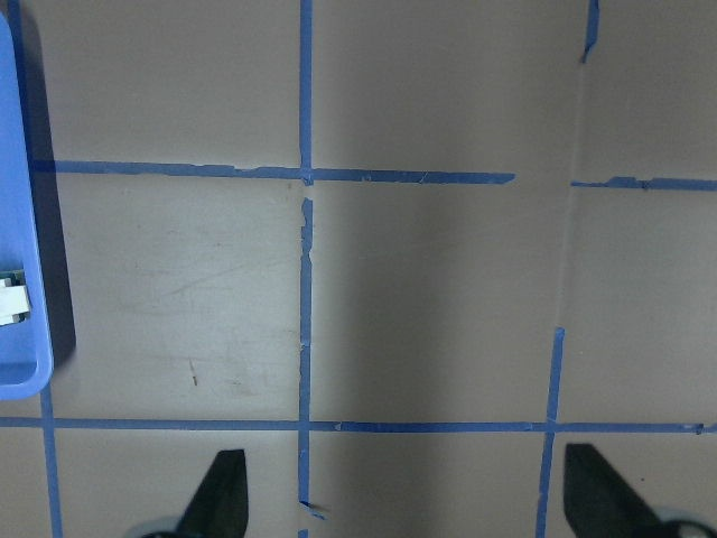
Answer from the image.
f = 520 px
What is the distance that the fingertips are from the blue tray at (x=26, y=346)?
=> 44.3 cm
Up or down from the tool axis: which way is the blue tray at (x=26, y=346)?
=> down
